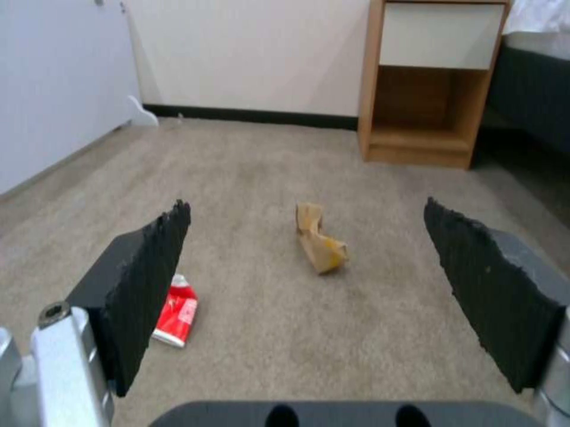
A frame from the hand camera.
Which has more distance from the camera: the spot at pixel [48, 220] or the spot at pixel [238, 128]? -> Between the spot at pixel [238, 128] and the spot at pixel [48, 220], the greater distance from the camera belongs to the spot at pixel [238, 128].
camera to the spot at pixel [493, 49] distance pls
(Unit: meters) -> The camera is separated from the spot at pixel [493, 49] by 0.94m.
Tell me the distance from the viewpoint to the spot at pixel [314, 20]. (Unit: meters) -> In camera coordinates, the spot at pixel [314, 20] has a depth of 1.26m.
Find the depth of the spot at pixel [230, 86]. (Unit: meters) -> Judging by eye, the spot at pixel [230, 86] is 1.42m from the camera.
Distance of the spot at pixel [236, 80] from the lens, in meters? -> The estimated depth of the spot at pixel [236, 80] from the camera is 1.41m.
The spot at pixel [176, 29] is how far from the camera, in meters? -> The distance from the camera to the spot at pixel [176, 29] is 1.36m.
